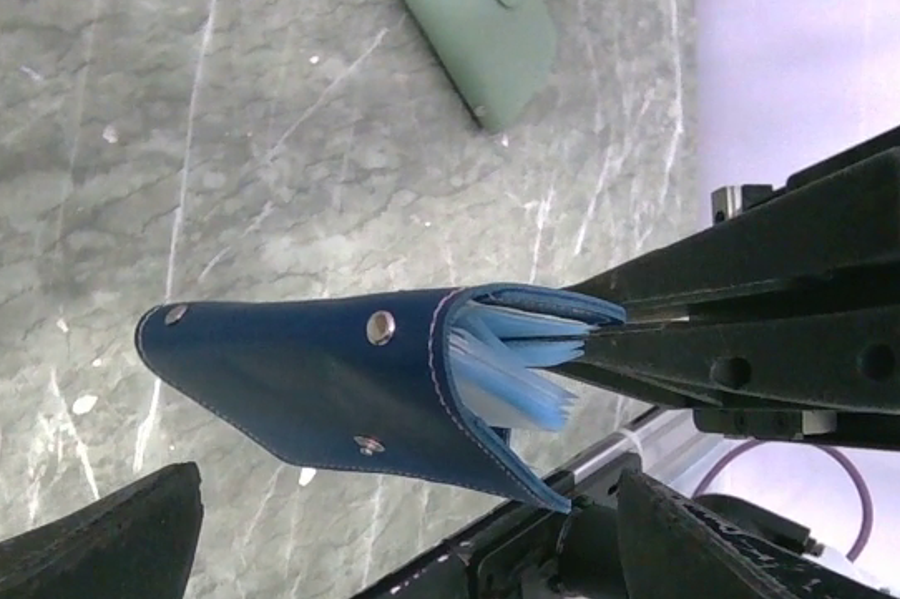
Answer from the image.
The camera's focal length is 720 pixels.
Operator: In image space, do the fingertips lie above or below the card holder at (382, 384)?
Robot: Below
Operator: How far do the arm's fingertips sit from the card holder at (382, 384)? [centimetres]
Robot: About 2.1cm
